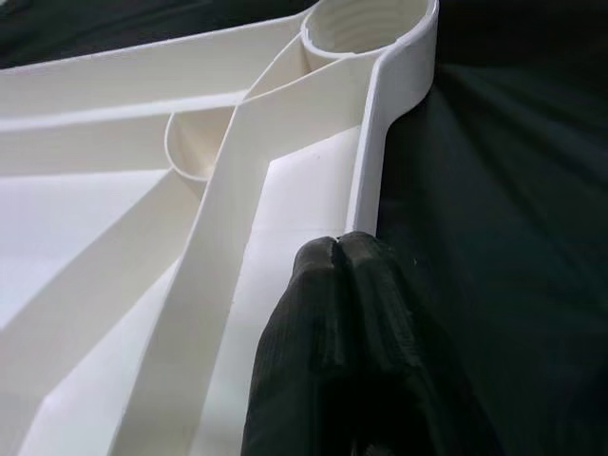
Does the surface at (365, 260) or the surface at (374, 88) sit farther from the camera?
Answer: The surface at (374, 88).
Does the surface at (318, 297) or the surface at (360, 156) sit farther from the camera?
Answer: The surface at (360, 156).
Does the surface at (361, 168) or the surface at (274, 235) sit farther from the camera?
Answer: The surface at (274, 235).
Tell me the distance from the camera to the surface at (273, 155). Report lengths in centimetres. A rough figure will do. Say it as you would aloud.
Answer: Seventeen centimetres.
